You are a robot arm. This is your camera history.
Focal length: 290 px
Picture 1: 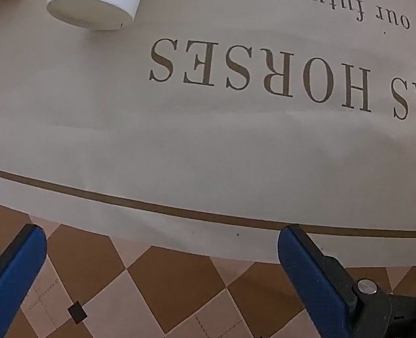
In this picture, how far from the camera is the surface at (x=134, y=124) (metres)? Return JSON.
{"result_m": 0.162}
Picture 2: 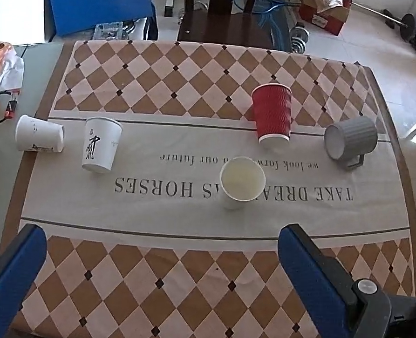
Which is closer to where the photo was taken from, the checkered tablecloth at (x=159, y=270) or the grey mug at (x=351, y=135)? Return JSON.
{"result": "checkered tablecloth"}
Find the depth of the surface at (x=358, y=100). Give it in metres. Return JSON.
{"result_m": 0.686}
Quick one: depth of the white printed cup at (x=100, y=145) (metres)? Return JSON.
{"result_m": 0.471}
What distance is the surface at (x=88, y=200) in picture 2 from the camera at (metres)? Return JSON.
{"result_m": 0.484}
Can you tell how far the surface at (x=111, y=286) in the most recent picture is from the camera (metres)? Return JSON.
{"result_m": 0.429}
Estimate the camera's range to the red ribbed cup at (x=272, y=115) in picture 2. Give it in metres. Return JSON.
{"result_m": 0.538}
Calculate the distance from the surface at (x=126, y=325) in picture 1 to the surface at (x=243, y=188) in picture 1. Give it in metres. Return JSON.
{"result_m": 0.115}
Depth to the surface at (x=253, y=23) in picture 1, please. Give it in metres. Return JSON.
{"result_m": 0.161}
